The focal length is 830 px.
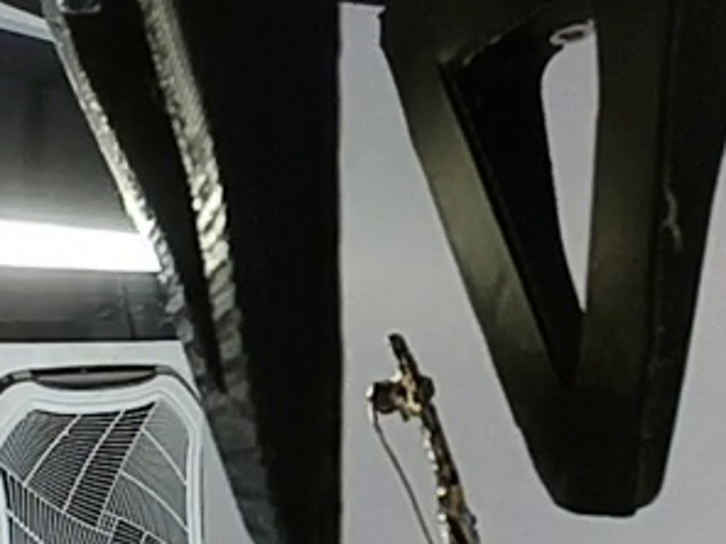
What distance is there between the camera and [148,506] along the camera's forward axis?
2129 mm

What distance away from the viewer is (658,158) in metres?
0.073

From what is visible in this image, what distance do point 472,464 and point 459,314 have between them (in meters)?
0.131

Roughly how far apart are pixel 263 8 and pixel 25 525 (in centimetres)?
211.3

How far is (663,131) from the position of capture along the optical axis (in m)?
0.073

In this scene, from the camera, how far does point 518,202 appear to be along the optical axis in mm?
102

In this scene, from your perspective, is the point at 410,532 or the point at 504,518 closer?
the point at 504,518

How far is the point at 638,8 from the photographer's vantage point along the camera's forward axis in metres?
0.075

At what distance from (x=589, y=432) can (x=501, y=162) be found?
0.039 m

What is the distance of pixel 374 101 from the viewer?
2.534 ft

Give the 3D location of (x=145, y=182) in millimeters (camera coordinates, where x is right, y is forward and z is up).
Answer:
(-23, 85, 9)

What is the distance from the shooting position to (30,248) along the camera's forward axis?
1.804 m

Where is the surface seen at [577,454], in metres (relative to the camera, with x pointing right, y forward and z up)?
(0.023, 0.085, -0.020)

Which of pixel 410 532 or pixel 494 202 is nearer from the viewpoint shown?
pixel 494 202

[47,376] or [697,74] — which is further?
[47,376]

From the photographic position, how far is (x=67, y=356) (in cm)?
197.9

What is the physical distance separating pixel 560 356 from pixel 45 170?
108.52 inches
